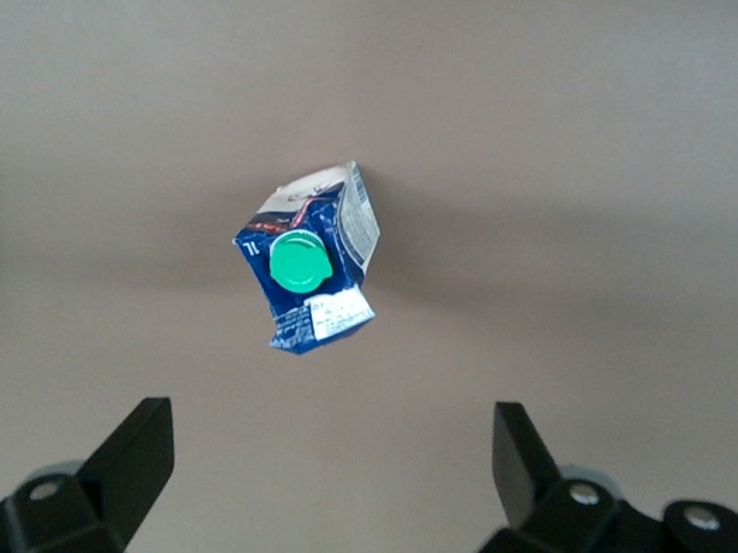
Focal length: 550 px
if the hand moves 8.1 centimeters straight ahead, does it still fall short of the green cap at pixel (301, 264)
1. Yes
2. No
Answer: 1. Yes
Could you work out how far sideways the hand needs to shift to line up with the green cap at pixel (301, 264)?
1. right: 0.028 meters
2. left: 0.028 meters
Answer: 2. left: 0.028 meters
